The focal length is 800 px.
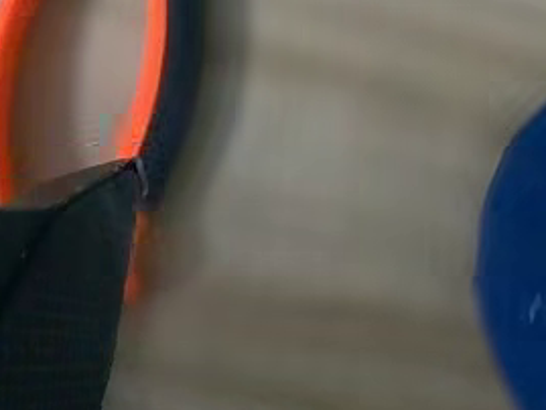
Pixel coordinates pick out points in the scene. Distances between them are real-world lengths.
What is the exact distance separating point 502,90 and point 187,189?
79 millimetres

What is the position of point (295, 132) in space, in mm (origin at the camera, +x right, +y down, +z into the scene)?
(5, -17, 187)

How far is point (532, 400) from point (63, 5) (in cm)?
14.1

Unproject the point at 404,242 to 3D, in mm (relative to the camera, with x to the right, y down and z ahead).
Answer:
(30, 8, 181)

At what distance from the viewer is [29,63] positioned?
0.624ft

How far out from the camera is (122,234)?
0.10 metres

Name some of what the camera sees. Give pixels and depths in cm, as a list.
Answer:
- blue tape (532, 299): 16.9 cm

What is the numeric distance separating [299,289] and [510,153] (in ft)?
0.19

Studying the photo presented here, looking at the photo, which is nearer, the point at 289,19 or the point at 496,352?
the point at 496,352

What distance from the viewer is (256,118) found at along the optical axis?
0.616 ft

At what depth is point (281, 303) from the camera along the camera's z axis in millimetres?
178

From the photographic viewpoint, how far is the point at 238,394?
17.4cm

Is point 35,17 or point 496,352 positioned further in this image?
point 35,17

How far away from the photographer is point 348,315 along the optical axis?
17.7 centimetres

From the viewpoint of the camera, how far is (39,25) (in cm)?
19.3

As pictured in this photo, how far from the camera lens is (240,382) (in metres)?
0.17
